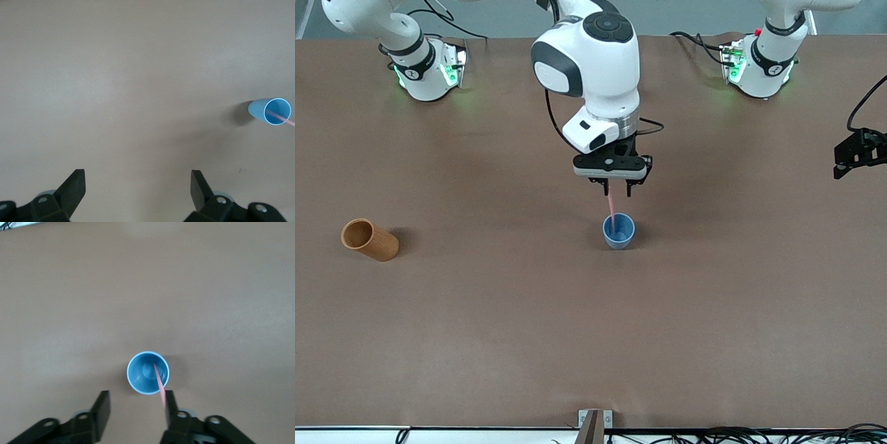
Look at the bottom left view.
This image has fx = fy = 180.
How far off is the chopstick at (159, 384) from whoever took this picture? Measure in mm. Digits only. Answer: 354
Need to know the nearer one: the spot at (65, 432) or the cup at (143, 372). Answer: spot at (65, 432)
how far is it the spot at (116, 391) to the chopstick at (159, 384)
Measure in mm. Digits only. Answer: 137
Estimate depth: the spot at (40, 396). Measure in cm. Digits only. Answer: 45.8
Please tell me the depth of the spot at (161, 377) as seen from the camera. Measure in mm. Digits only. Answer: 384
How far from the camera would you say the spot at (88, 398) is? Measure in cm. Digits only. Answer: 44.3
